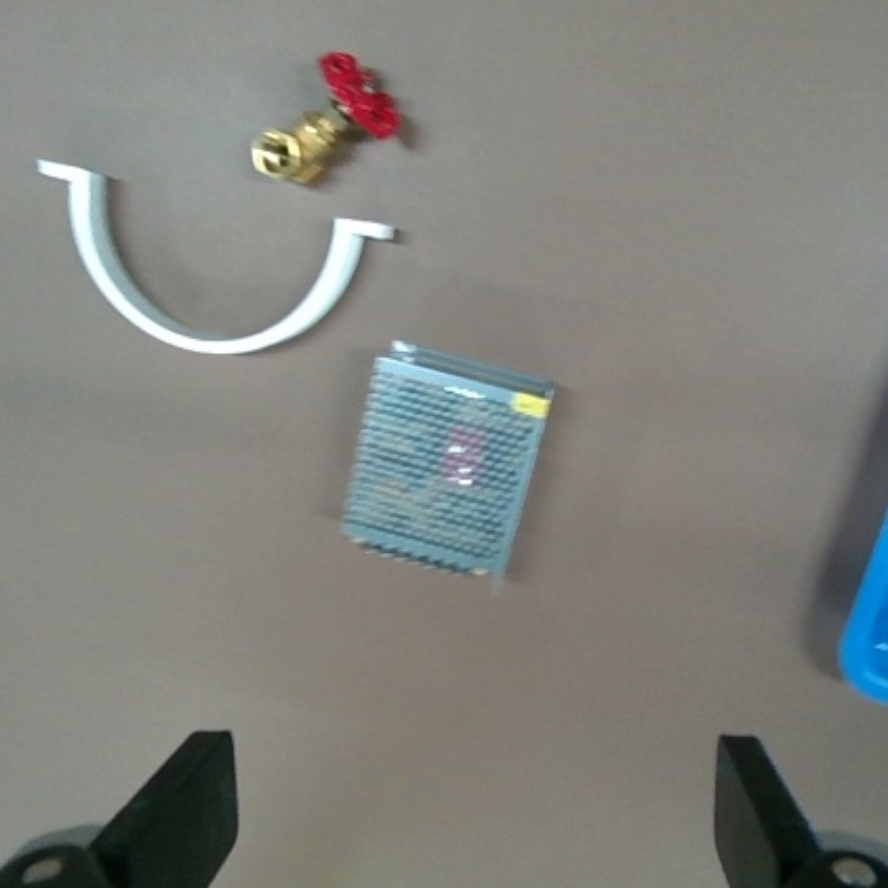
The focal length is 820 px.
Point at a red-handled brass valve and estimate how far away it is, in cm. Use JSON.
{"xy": [297, 154], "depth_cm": 43.9}
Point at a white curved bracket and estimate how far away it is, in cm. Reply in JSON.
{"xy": [87, 188], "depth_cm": 46.0}
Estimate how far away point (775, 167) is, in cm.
45.7
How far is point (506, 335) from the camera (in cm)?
48.9
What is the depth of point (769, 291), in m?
0.47
